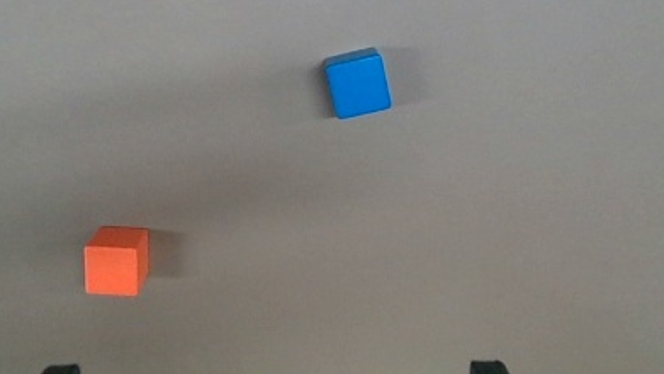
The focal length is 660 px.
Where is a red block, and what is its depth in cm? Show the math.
Position in the image: (118, 250)
Edges: (117, 226), (117, 294)
Size in the image = 294 - 226 = 68 px
Actual size ~ 6.6 cm
Depth = focal length * actual size / size in the image = 660 * 6.6 / 68 = 64.1 cm
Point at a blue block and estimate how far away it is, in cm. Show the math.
Position in the image: (355, 75)
Edges: (350, 52), (365, 113)
Size in the image = sqrt((365 - 350)**2 + (113 - 52)**2) = 63 px
Actual size ~ 5.6 cm
Depth = focal length * actual size / size in the image = 660 * 5.6 / 63 = 58.7 cm
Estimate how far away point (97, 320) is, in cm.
68.7
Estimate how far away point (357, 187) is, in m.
0.65
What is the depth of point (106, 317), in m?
0.69
